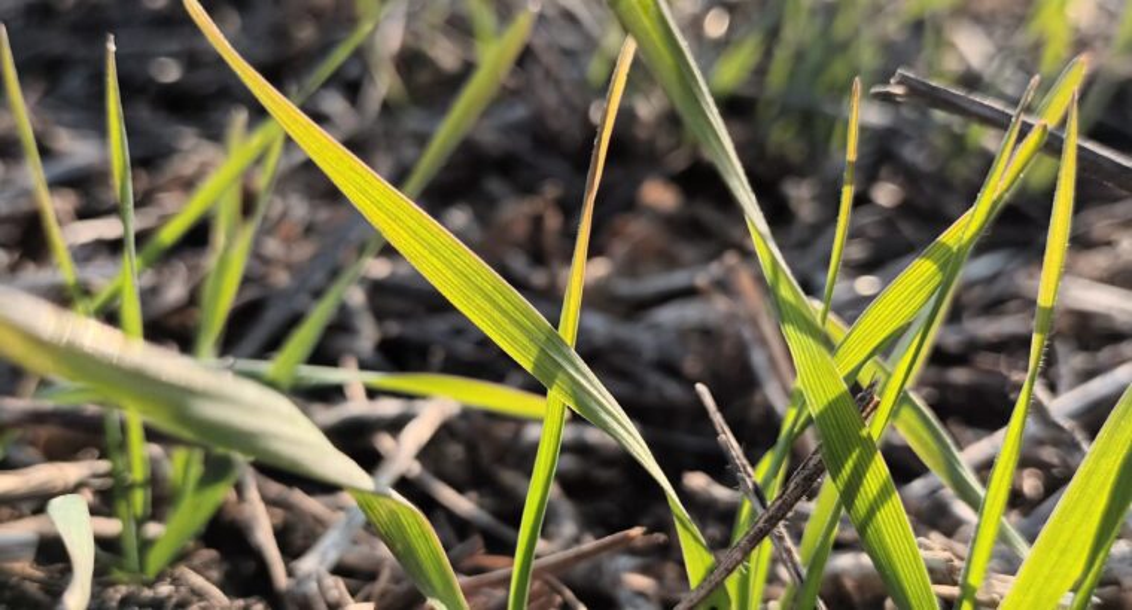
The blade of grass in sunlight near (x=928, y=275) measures 0.2in across.
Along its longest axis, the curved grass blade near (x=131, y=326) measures 4.0in.
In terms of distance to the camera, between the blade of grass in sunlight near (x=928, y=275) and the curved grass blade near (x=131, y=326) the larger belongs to the curved grass blade.
